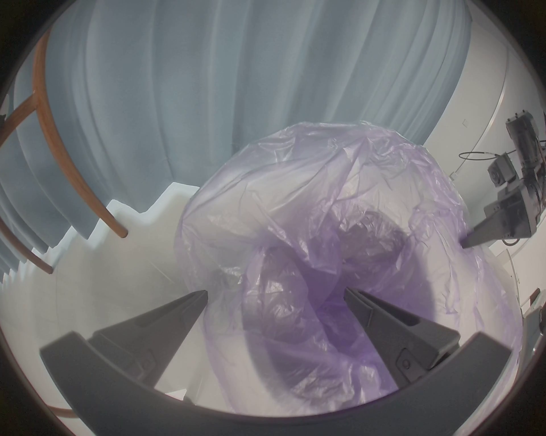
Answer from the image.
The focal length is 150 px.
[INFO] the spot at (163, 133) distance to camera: 27.4 cm.
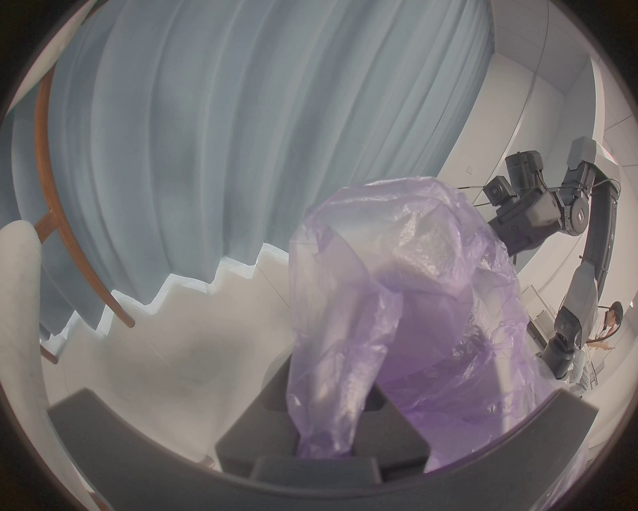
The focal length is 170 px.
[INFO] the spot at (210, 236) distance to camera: 42.3 cm.
